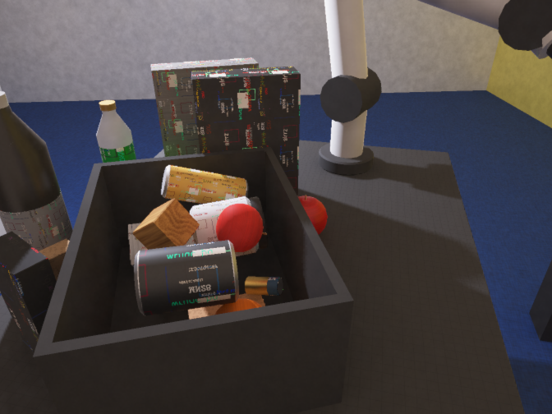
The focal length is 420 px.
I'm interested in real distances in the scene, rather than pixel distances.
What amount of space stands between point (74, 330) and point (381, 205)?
2.136 ft

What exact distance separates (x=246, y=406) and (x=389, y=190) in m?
0.631

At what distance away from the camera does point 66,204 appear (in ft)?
7.832

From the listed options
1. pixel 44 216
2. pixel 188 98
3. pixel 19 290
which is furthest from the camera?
pixel 188 98

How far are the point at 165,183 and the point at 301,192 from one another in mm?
383

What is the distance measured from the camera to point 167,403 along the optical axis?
1.467 ft

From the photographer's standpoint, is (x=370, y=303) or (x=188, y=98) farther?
(x=188, y=98)

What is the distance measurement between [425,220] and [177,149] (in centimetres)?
53.4

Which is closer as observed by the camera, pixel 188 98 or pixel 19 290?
pixel 19 290

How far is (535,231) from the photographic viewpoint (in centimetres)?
213.6

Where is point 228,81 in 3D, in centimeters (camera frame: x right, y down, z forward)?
(-7.7, -20.4, 69.2)

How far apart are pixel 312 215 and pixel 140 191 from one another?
1.002ft

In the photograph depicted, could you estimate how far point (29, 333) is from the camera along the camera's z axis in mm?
548

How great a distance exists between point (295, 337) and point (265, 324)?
0.040 m

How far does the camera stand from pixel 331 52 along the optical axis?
94.4 centimetres

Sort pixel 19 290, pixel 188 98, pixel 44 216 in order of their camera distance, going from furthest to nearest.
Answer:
pixel 188 98
pixel 44 216
pixel 19 290

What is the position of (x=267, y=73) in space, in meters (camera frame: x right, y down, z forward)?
(-0.014, -0.223, 0.709)

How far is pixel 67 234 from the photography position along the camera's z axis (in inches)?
26.50

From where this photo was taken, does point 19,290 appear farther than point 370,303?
No

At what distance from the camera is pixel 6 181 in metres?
0.581

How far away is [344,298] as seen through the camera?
43.3cm

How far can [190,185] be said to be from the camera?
0.666m

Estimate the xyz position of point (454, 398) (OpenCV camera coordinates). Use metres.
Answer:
(0.221, 0.237, 0.522)
